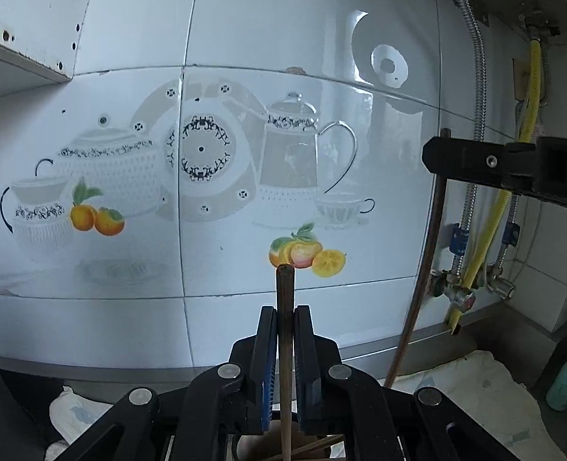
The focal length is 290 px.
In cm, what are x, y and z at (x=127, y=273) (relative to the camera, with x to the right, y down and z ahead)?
(-17.2, 4.7, 28.5)

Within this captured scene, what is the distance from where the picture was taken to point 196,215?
291 mm

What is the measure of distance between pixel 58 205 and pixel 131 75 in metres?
0.154

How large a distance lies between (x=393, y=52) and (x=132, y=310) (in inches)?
17.51

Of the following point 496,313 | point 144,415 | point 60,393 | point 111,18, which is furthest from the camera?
point 496,313

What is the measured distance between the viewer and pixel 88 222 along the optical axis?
258mm

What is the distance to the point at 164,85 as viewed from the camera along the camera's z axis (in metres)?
0.244

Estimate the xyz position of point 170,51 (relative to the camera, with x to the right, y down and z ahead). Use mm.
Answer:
(-112, -178, 235)

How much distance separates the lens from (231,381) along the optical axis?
0.239ft

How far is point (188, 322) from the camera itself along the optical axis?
1.059 ft

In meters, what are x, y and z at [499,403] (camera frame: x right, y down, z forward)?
(0.391, 0.311, 0.348)

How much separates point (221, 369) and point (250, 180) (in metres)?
0.239

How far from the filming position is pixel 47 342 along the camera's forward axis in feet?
0.891

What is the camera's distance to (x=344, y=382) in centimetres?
7.3

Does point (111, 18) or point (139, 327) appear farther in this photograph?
point (139, 327)

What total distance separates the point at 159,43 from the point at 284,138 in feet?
0.552

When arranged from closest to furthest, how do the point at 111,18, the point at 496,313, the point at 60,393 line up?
the point at 111,18
the point at 60,393
the point at 496,313

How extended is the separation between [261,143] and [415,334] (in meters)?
0.385

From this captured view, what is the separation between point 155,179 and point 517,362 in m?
0.751

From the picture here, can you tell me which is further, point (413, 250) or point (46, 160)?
point (413, 250)

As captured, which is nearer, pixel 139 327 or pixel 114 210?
pixel 114 210

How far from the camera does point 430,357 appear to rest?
0.439 metres

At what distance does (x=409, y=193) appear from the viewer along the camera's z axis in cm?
36.0
